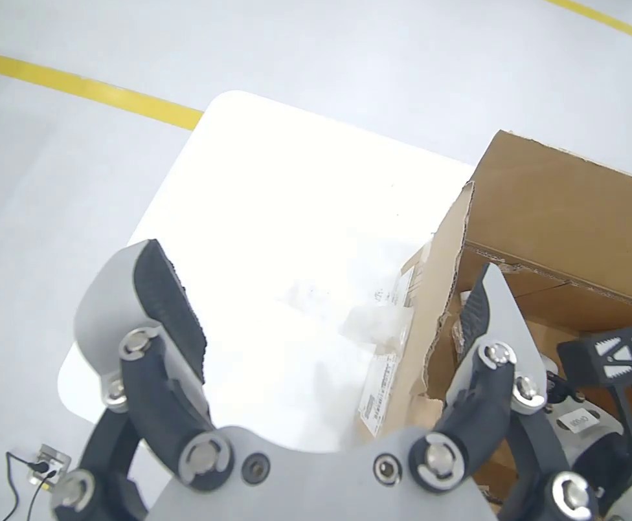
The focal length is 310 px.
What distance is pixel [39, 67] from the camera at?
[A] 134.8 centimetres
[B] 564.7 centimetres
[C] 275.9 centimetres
[A] 134.8 centimetres
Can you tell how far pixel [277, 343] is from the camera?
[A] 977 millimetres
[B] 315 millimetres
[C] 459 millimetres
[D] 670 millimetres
[C] 459 millimetres
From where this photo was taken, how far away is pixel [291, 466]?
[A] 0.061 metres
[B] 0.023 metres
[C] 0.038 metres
[A] 0.061 metres
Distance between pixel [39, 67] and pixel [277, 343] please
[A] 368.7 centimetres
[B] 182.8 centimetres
[B] 182.8 centimetres
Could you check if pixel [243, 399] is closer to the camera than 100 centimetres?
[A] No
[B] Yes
[B] Yes
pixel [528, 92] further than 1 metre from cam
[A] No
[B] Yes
[B] Yes
